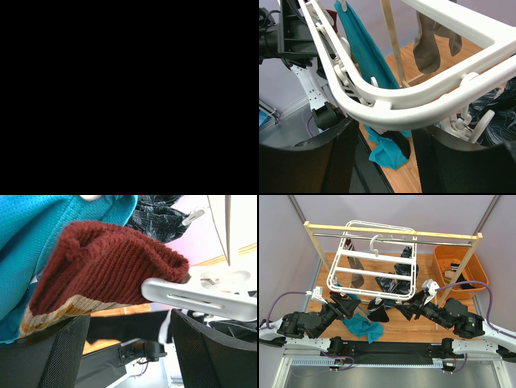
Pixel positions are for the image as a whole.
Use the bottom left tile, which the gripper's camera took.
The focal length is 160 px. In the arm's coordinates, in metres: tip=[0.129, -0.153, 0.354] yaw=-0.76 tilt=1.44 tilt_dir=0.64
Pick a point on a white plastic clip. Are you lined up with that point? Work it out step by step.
White plastic clip: at (192, 297)
Going straight down, the gripper lands at: (5, 348)
Gap right in the image: about -0.028 m, ignoring height (the point only appears right of the landing spot because of the viewpoint)
Gap up in the image: about -0.014 m, ignoring height (the point only appears above the landing spot because of the viewpoint)
Image right, in the arm's axes = (cos(yaw), sin(yaw)) = (cos(-0.76), sin(-0.76)) = (0.725, -0.689)
Image up, in the arm's axes = (-sin(yaw), cos(yaw)) = (0.689, 0.725)
Move = gap right * image right + gap up * image up = -0.028 * (0.725, -0.689) + (-0.014) * (0.689, 0.725) = (-0.030, 0.009) m
Goal = tip + move = (0.129, -0.153) + (-0.030, 0.009) = (0.099, -0.144) m
Length of the move = sqrt((-0.030)^2 + 0.009^2) = 0.031 m
Lined up (within 0.02 m)? 0.031 >= 0.02, so no
